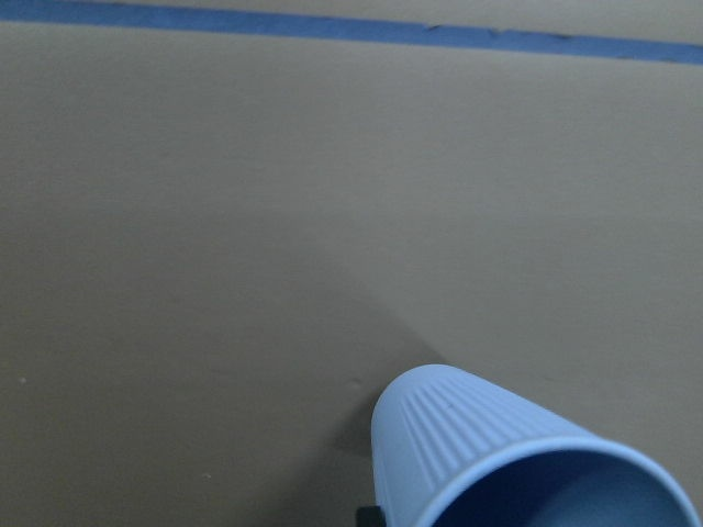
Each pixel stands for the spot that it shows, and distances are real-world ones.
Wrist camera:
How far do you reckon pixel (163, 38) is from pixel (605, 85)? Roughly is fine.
about 20 centimeters
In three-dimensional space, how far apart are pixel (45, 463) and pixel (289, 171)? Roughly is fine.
about 17 centimeters
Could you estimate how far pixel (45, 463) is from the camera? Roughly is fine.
about 22 centimeters
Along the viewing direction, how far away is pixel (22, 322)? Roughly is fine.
about 22 centimeters
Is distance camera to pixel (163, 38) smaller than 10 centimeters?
no
